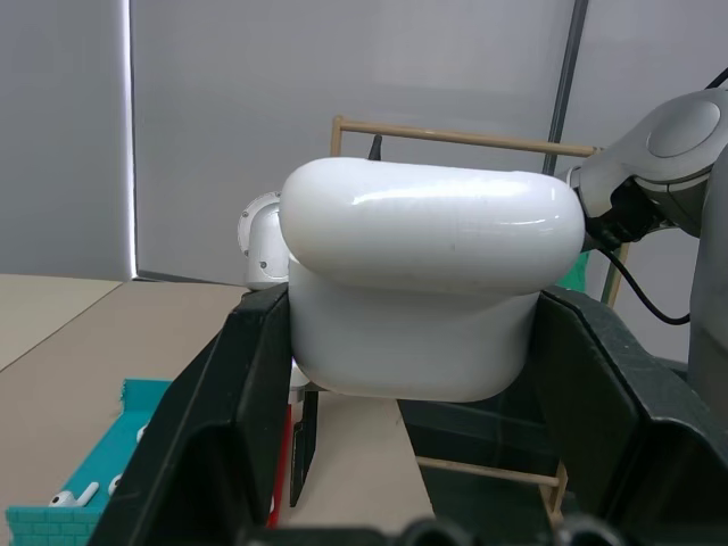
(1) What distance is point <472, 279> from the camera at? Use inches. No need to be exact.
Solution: 3 inches.
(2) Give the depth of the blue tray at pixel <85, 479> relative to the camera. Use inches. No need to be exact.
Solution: 11 inches.
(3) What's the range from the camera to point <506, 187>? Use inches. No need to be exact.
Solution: 3 inches.
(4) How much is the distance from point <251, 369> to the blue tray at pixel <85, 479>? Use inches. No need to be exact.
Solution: 12 inches.
